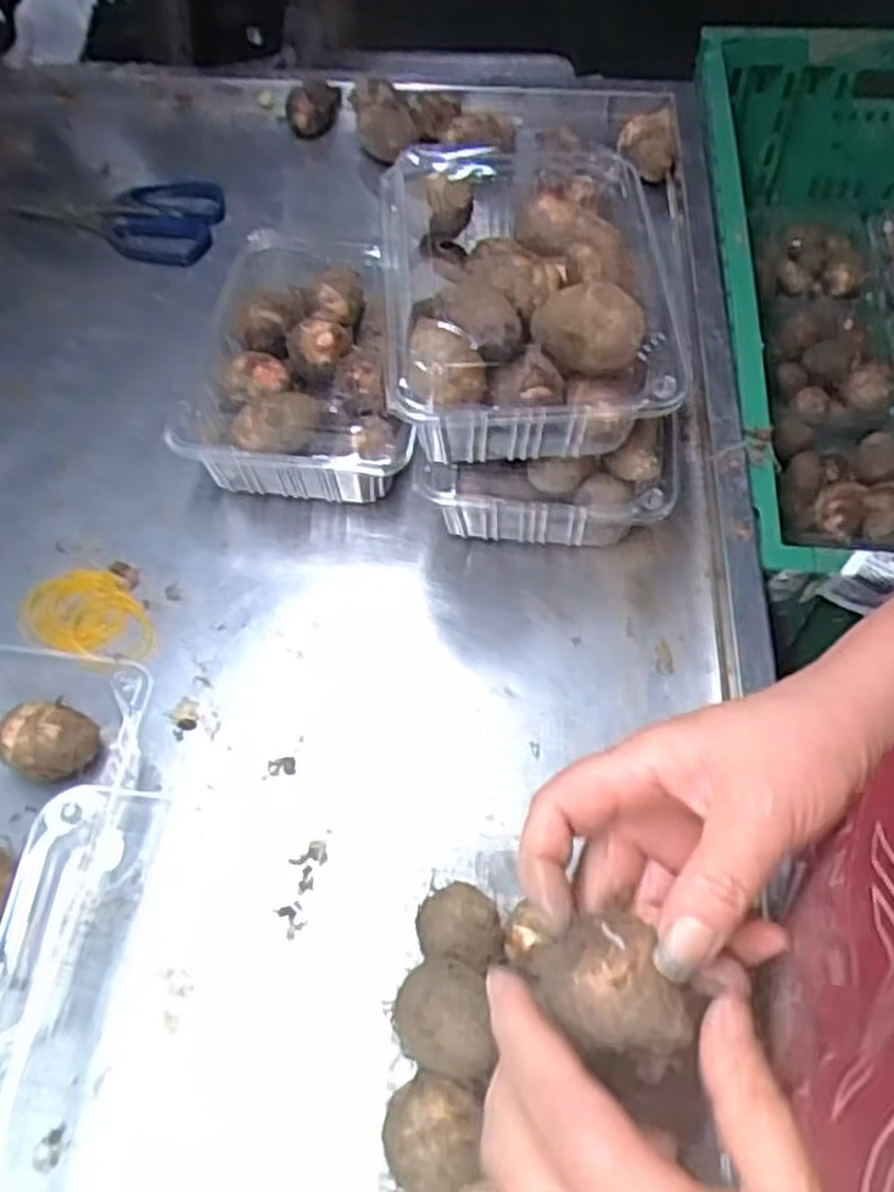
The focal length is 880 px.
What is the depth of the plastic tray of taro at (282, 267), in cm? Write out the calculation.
Edge pixels: (273, 229), (273, 496)
Actual span across the view ≈ 15.8 cm
Span in pixels = 496 − 229 = 267 px
Distance from the camera = focal length × actual span / span in pixels = 880 × 15.8 / 267 = 52.1 cm
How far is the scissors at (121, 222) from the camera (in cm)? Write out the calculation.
Edge pixels: (8, 211), (223, 192)
Actual span across the view ≈ 15.5 cm
Span in pixels = √((223 − 8)² + (211 − 192)²) = 216 px
Distance from the camera = focal length × actual span / span in pixels = 880 × 15.5 / 216 = 63.1 cm
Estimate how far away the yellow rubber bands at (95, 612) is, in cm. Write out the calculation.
Edge pixels: (20, 615), (149, 615)
Actual span across the view ≈ 6.8 cm
Span in pixels = 149 − 20 = 129 px
Distance from the camera = focal length × actual span / span in pixels = 880 × 6.8 / 129 = 46.4 cm
